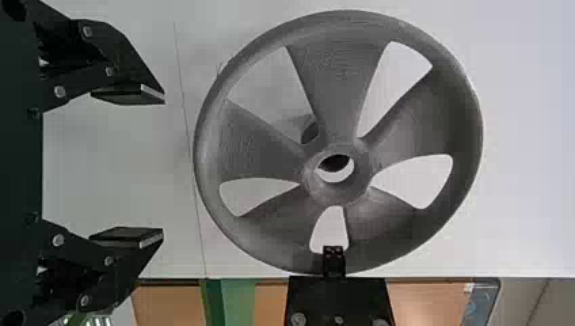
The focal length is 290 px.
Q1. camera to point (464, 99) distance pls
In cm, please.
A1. approximately 26.2 cm

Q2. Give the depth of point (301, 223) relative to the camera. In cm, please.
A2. approximately 34.7 cm

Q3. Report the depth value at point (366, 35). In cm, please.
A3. approximately 23.3 cm

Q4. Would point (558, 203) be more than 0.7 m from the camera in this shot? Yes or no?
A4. no

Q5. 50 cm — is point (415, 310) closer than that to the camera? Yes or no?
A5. no

